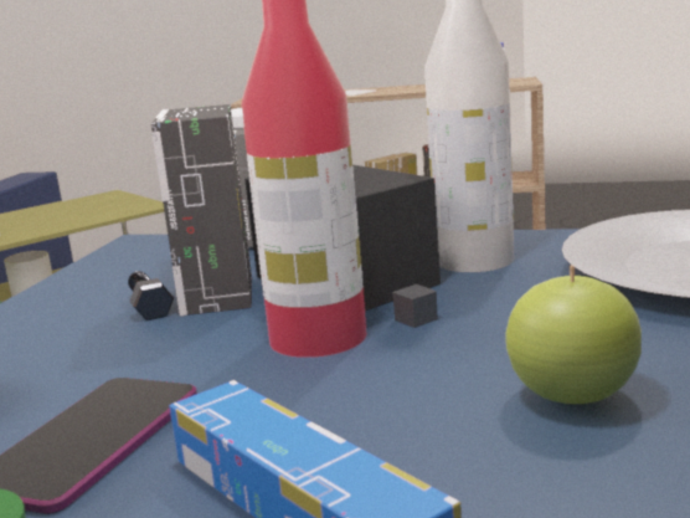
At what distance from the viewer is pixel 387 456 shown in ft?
1.64

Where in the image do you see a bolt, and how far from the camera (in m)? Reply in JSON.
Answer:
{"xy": [149, 296], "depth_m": 0.749}

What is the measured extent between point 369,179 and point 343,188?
0.14 meters

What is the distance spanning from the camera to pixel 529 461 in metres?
0.48

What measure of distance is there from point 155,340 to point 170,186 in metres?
0.13

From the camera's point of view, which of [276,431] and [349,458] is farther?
[276,431]

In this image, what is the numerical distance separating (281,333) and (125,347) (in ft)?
0.45

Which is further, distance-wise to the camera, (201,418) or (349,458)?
(201,418)

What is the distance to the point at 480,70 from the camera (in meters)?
0.75

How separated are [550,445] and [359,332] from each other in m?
0.20

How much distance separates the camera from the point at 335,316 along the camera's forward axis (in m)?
0.64

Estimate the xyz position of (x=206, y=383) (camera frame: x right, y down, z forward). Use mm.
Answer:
(-98, 88, 620)

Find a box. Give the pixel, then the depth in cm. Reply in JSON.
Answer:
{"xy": [320, 491], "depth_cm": 40.1}

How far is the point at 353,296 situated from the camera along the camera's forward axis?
0.65 m

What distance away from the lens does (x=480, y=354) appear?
2.052ft

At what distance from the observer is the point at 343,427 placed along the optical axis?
1.763 ft

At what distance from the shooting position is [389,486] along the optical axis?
40.0cm

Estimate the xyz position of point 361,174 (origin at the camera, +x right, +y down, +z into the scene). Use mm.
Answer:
(15, -76, 790)
